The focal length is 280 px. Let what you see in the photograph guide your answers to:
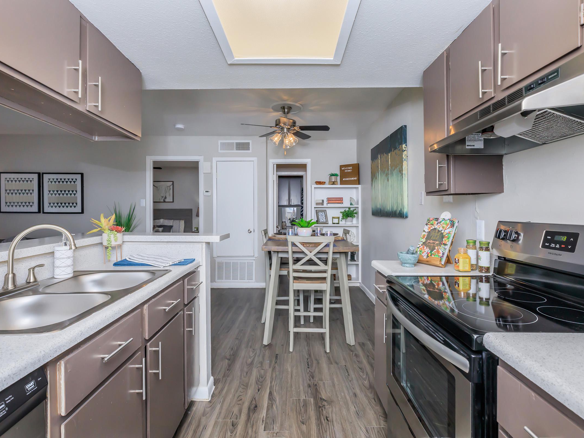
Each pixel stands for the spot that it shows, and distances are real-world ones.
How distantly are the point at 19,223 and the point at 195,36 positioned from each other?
4724mm

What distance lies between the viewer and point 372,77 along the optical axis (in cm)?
183

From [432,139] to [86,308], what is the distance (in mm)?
1915

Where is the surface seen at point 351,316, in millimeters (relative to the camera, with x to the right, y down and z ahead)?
(649, 1049, 2992)

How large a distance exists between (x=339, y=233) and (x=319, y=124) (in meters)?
1.74

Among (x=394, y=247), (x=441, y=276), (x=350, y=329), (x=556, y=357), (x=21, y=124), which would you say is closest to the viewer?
(x=556, y=357)

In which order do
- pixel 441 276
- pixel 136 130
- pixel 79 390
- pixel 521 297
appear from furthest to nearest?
1. pixel 136 130
2. pixel 441 276
3. pixel 521 297
4. pixel 79 390

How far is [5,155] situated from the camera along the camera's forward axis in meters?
4.23

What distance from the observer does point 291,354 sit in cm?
241

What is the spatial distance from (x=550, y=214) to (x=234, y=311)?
315 cm

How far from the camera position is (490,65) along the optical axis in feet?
3.69

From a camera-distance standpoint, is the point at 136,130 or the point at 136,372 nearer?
the point at 136,372

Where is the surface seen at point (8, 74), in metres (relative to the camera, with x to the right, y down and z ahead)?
(-0.95, -0.48, 0.94)

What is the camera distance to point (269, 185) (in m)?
4.61

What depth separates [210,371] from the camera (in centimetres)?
195

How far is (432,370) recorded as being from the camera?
1004 millimetres

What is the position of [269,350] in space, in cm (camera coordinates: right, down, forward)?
(-20, 118, 249)

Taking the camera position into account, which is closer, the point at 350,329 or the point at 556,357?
the point at 556,357

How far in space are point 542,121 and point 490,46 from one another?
40cm

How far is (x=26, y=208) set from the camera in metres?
4.26

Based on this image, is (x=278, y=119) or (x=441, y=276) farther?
(x=278, y=119)

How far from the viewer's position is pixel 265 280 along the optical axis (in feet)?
11.2

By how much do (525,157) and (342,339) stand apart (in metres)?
2.07
